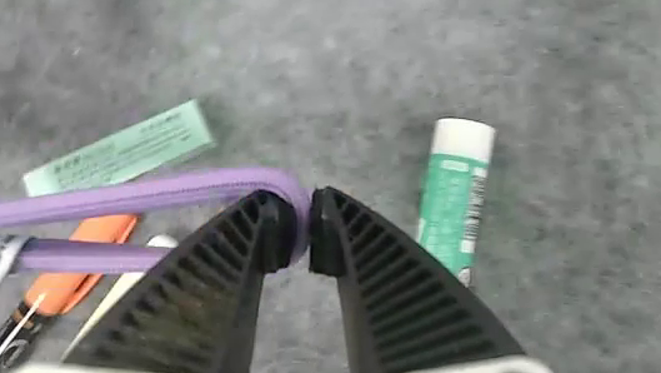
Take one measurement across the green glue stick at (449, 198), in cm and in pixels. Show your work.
Real size ≈ 2.1 cm
Edges: (420, 193), (482, 205)
Size in the image = sqrt((482 - 420)^2 + (205 - 193)^2) = 63 px
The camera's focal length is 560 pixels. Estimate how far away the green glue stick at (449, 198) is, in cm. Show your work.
Depth = focal length * real size / size in the image = 560 * 2.1 / 63 = 18.7 cm
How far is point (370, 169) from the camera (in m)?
0.20
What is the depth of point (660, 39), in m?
0.22
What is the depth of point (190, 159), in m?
0.20
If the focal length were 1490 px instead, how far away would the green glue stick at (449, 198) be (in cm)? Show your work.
Depth = focal length * real size / size in the image = 1490 * 2.1 / 63 = 49.7 cm
